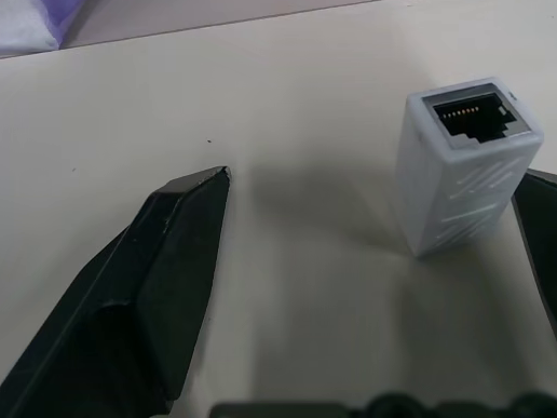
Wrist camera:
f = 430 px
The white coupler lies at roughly 7.5 cm from the camera.
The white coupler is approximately 3.0 cm in width.
